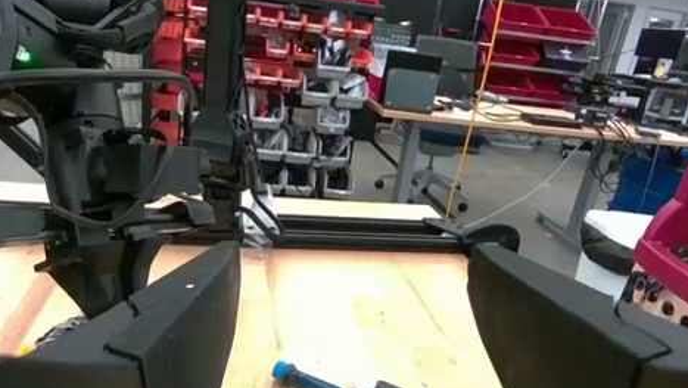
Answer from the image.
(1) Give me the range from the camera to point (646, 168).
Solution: Estimated at 2764 mm.
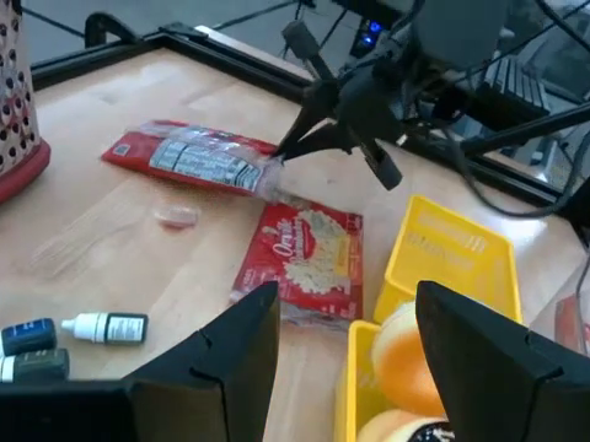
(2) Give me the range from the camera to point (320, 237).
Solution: Estimated at 379 mm.
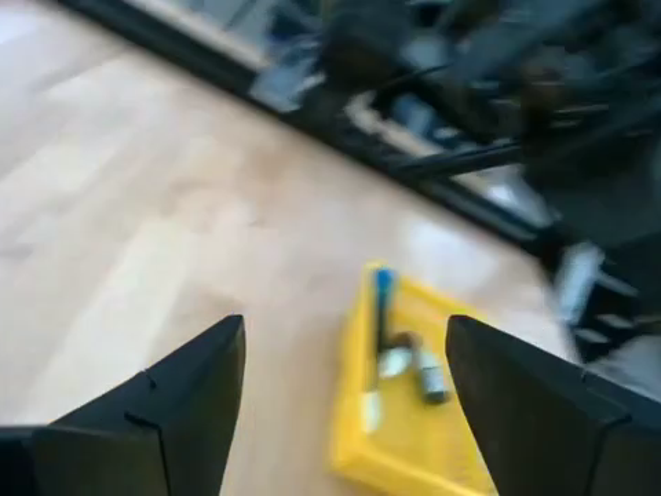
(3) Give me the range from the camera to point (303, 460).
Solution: Estimated at 269 mm.
